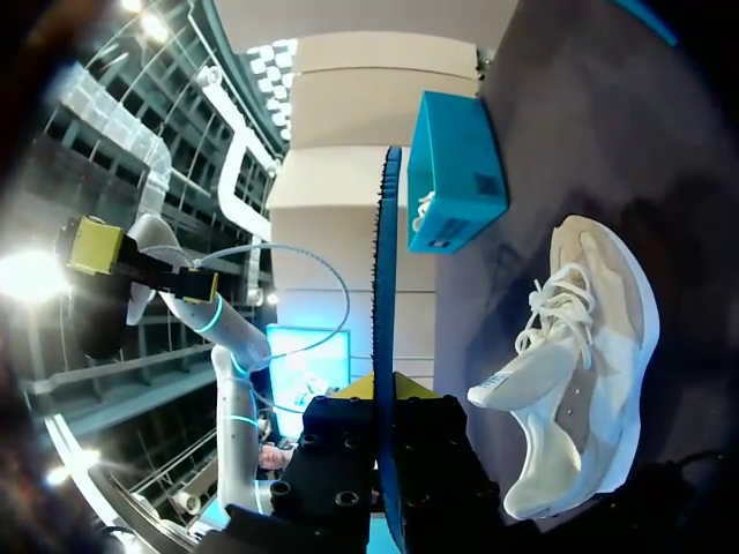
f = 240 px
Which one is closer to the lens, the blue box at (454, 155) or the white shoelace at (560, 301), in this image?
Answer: the white shoelace
